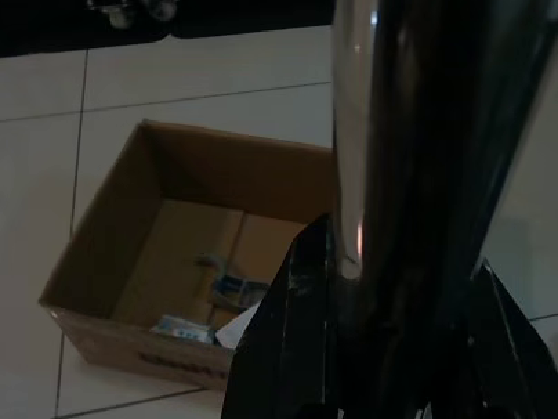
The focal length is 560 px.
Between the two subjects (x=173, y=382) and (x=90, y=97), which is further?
(x=90, y=97)

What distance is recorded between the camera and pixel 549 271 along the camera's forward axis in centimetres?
72.4

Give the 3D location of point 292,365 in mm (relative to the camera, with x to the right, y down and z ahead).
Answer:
(2, 18, 65)

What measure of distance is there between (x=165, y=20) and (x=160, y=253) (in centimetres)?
51.4

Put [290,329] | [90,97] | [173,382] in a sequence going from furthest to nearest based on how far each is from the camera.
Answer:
1. [90,97]
2. [173,382]
3. [290,329]

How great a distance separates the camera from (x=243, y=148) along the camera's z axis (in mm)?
689

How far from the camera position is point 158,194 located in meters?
0.777

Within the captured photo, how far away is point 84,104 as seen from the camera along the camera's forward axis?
3.079 feet

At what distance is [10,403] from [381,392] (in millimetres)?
703

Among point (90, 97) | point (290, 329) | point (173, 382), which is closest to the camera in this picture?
point (290, 329)

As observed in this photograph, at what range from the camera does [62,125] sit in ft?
2.996

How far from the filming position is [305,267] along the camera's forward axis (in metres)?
0.077

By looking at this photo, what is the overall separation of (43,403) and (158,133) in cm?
33.7

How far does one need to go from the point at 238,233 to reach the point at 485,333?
2.310 ft

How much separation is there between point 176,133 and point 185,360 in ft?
0.904

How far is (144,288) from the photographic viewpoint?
72.5 cm

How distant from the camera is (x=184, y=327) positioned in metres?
0.672

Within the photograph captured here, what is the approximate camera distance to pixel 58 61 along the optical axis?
1.001 m

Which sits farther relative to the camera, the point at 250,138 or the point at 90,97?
the point at 90,97

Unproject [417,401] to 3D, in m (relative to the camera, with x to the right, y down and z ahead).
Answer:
(0.019, 0.027, 0.076)

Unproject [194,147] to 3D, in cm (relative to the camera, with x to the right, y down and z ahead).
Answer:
(-10.7, -8.0, 71.1)

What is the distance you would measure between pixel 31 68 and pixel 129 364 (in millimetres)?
610

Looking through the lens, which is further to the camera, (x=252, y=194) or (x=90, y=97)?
(x=90, y=97)
